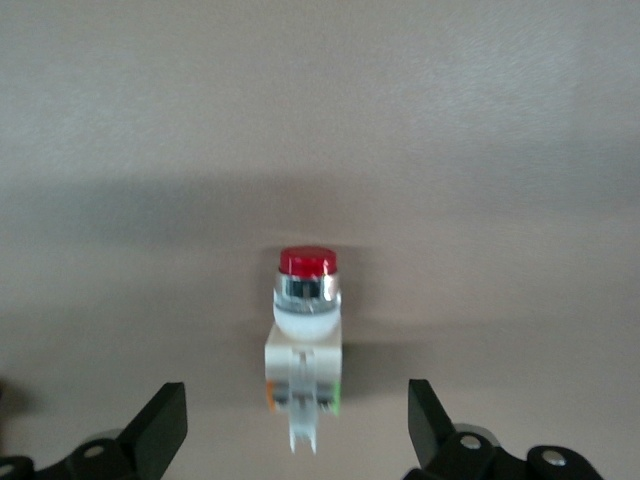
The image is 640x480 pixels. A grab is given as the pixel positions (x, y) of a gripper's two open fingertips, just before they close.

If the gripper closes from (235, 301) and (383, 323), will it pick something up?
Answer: Yes

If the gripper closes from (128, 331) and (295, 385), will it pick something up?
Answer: No

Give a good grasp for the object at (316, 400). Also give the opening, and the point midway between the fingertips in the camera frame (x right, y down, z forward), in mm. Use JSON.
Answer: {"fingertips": [[250, 330], [364, 338]], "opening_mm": 52, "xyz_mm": [-7, 41, 177]}

